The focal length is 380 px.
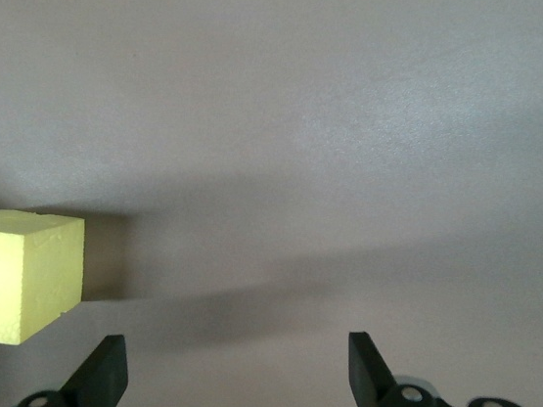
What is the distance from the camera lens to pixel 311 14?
0.772 ft

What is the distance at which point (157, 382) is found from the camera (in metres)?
0.262

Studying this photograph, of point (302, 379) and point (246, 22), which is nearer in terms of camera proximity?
point (246, 22)

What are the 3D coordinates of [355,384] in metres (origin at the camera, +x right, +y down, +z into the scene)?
(0.031, 0.067, 0.139)

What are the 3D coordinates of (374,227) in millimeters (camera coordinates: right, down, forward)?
(67, 16, 248)

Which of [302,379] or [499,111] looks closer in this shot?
[499,111]

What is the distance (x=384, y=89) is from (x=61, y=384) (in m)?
0.299

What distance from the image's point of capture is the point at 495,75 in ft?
0.778

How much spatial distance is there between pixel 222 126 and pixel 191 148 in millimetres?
25

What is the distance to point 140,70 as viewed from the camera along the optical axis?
0.240 m

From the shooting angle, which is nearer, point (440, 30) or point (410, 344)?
point (440, 30)

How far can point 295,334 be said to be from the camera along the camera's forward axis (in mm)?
257

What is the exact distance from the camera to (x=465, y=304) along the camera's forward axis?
0.253 m

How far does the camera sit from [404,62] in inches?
9.34

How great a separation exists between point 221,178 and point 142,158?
0.054 meters

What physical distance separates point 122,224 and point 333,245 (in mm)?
141

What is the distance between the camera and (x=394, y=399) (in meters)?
0.103

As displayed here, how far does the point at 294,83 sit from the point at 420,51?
0.081 metres

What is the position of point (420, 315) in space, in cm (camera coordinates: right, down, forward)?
(9.9, 7.5, 25.4)

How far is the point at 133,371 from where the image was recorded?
0.858ft

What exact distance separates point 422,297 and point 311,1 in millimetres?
204
